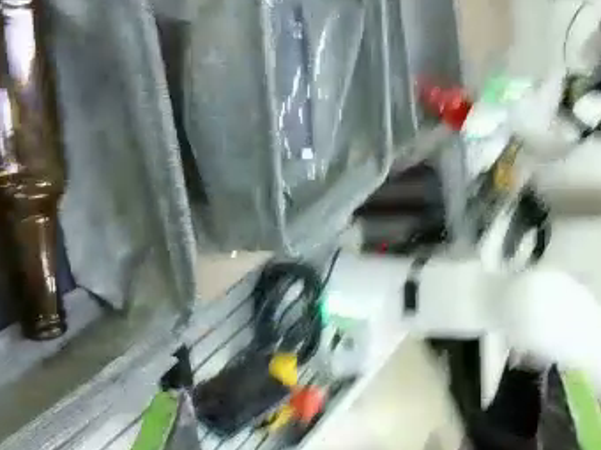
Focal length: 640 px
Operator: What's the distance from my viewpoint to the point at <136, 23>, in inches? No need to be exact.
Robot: From the viewpoint of this photo, the point at <136, 23> is 13 inches away.
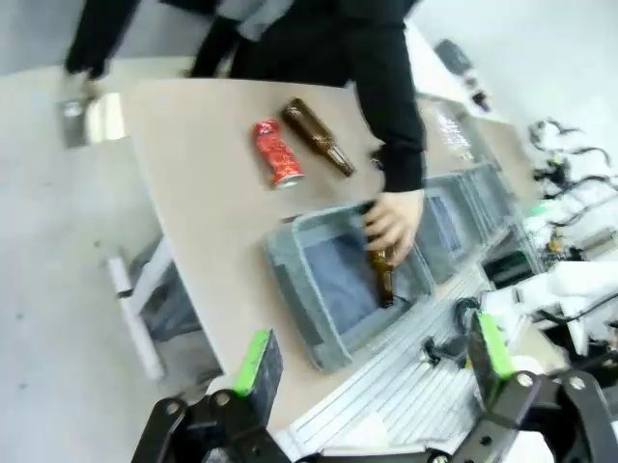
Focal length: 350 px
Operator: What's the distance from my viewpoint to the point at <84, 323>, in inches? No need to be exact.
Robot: From the viewpoint of this photo, the point at <84, 323> is 38 inches away.
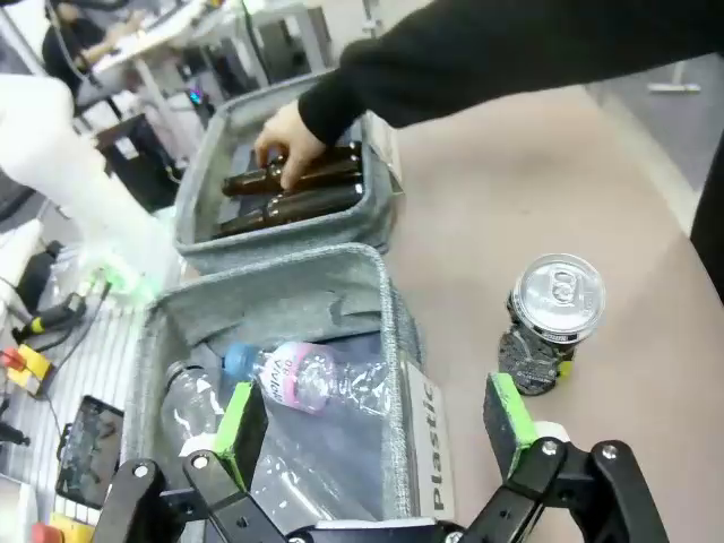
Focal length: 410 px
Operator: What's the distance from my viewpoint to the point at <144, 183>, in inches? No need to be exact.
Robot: From the viewpoint of this photo, the point at <144, 183> is 73 inches away.
